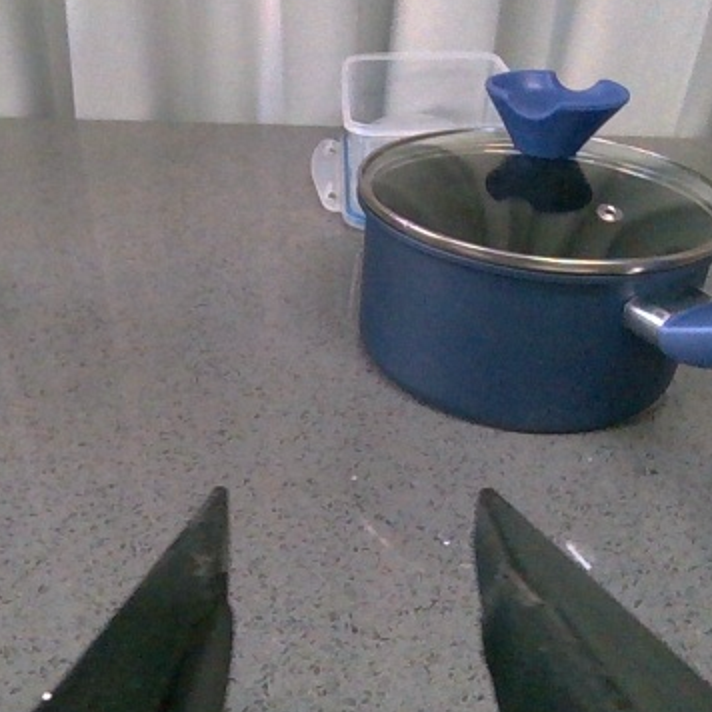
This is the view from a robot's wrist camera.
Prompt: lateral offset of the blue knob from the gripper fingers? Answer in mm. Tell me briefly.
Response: Around 110 millimeters to the right.

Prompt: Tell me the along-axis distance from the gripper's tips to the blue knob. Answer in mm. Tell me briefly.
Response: 265 millimeters or so.

